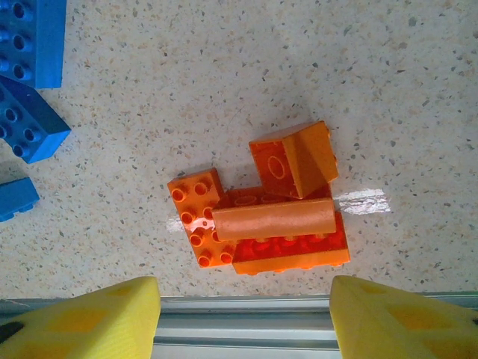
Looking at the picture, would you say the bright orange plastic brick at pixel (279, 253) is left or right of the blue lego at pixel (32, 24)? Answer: right
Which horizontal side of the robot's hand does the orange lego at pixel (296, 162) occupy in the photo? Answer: right
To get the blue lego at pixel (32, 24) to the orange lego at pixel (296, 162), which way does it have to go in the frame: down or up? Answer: down
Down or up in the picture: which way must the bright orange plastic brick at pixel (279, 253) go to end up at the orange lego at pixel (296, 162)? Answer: up
